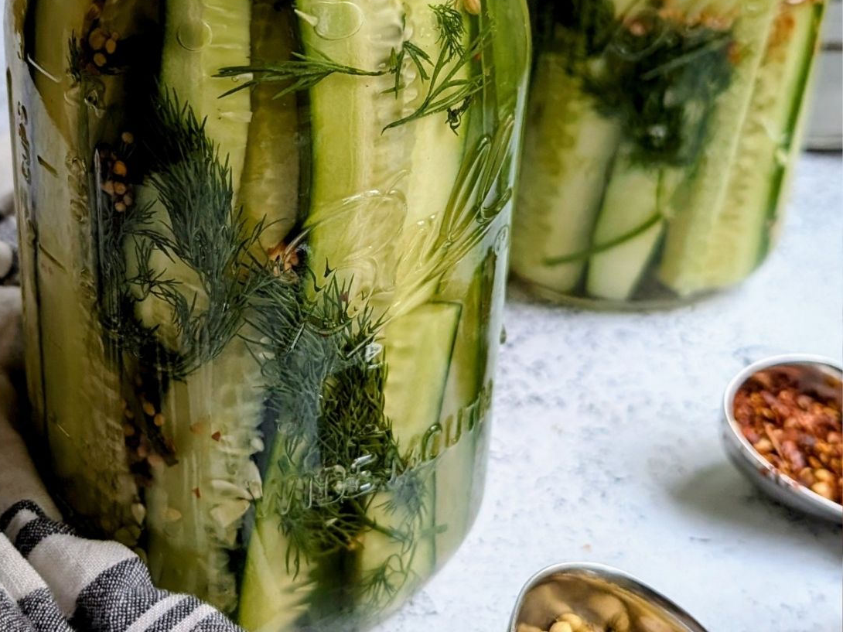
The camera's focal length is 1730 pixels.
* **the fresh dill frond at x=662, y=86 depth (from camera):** 419 mm
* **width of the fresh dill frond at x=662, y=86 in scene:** 35 mm
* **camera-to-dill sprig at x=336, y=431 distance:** 324 mm
